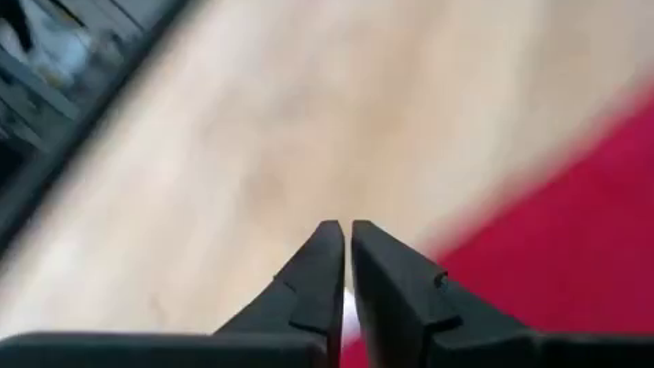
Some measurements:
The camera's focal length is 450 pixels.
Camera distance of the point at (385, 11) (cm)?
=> I'd say 27.3 cm.
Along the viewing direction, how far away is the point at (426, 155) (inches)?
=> I'd estimate 7.9 in.
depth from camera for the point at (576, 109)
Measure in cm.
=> About 17.9 cm.
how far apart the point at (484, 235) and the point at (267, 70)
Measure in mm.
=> Looks like 191 mm.
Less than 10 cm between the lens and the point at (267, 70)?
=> No.
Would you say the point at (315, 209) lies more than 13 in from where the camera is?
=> No.
